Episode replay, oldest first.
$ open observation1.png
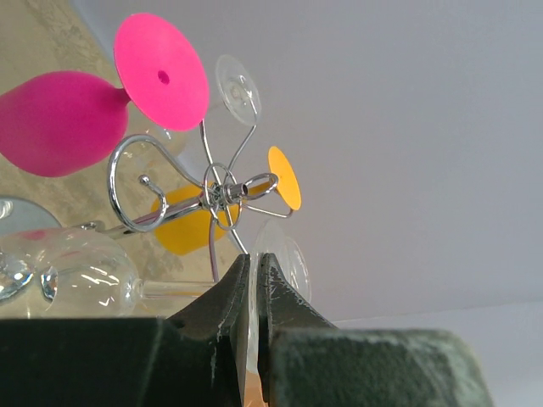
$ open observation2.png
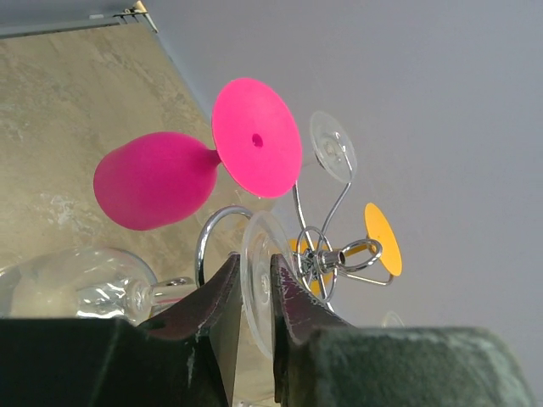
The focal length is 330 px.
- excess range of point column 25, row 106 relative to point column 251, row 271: 27 cm
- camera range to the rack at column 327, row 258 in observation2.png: 23 cm
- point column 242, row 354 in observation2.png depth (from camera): 57 cm
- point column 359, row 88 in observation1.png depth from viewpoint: 61 cm
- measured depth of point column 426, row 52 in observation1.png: 55 cm
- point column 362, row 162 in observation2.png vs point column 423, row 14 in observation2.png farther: point column 362, row 162 in observation2.png
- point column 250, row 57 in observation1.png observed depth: 61 cm
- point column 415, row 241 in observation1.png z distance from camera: 81 cm
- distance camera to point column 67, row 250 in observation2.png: 40 cm
